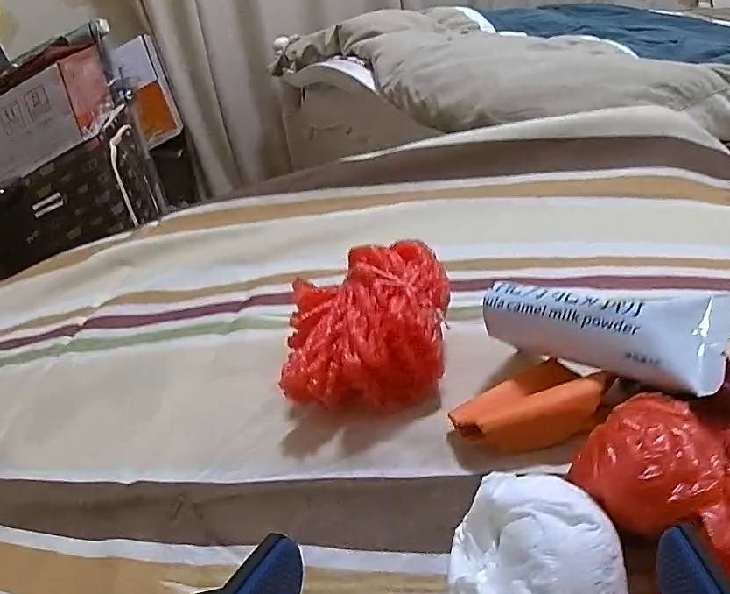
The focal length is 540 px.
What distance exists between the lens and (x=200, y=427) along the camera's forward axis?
0.722ft

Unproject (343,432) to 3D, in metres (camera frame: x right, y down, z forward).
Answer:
(-0.009, 0.051, 0.201)

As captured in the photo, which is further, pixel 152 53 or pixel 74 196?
pixel 152 53

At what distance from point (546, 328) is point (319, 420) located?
0.312ft

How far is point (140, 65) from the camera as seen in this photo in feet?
4.814

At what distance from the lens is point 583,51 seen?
54.5 cm

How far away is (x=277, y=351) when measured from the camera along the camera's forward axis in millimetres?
253

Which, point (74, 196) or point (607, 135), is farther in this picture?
point (74, 196)

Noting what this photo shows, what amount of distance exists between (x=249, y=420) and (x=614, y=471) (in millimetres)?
150

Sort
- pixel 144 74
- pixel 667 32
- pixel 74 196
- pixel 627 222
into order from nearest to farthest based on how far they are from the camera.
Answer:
pixel 627 222, pixel 74 196, pixel 667 32, pixel 144 74

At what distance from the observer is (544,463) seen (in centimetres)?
16.9

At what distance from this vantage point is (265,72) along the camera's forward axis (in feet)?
5.948

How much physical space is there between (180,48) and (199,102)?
8.42 inches

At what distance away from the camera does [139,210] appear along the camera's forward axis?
114.7 cm

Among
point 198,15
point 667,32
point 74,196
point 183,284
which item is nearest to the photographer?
point 183,284

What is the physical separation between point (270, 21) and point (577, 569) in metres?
1.963

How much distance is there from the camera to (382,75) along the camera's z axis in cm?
76.6

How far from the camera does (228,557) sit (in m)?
0.164

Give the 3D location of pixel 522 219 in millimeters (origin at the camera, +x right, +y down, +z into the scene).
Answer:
(94, -49, 318)

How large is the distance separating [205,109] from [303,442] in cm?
183.1

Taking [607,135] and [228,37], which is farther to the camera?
[228,37]

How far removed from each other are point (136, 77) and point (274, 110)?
1.846ft

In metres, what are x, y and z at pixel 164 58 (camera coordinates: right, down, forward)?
(-0.707, -0.826, 1.622)
